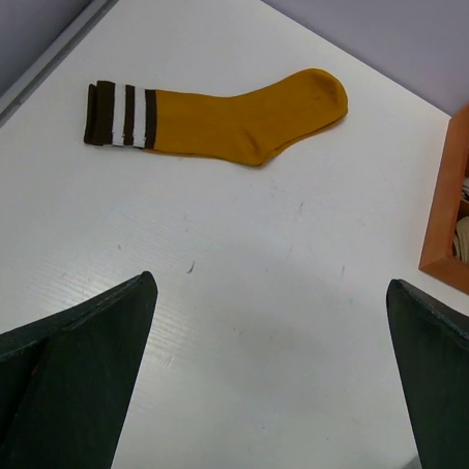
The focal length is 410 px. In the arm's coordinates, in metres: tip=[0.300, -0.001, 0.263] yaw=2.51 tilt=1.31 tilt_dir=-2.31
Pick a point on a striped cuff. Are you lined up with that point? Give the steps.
Striped cuff: pixel (120, 109)
Spot straight below the gripper: (180, 360)
Gap right in the image ≈ -0.091 m
Gap up in the image ≈ 0.246 m
Image right, in the arm's axes = (cos(yaw), sin(yaw)) = (cos(2.51), sin(2.51)) = (-0.807, 0.590)
Image up, in the arm's axes = (-sin(yaw), cos(yaw)) = (-0.590, -0.807)
Move = gap right × image right + gap up × image up = -0.091 × (-0.807, 0.590) + 0.246 × (-0.590, -0.807) = (-0.072, -0.252) m
Target = tip + move = (0.300, -0.001) + (-0.072, -0.252) = (0.228, -0.253) m
Distance to move = √((-0.072)² + (-0.252)²) = 0.262 m
Lined up (within 0.02 m)? 0.262 ≥ 0.02, so no
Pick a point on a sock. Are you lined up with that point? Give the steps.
Sock: pixel (244, 129)
Spot straight below the gripper: (180, 360)
Gap right in the image ≈ 0.042 m
Gap up in the image ≈ 0.256 m
Image right, in the arm's axes = (cos(yaw), sin(yaw)) = (cos(2.51), sin(2.51)) = (-0.807, 0.590)
Image up, in the arm's axes = (-sin(yaw), cos(yaw)) = (-0.590, -0.807)
Move = gap right × image right + gap up × image up = 0.042 × (-0.807, 0.590) + 0.256 × (-0.590, -0.807) = (-0.185, -0.182) m
Target = tip + move = (0.300, -0.001) + (-0.185, -0.182) = (0.115, -0.183) m
Distance to move = √((-0.185)² + (-0.182)²) = 0.260 m
Lined up (within 0.02 m)? 0.260 ≥ 0.02, so no
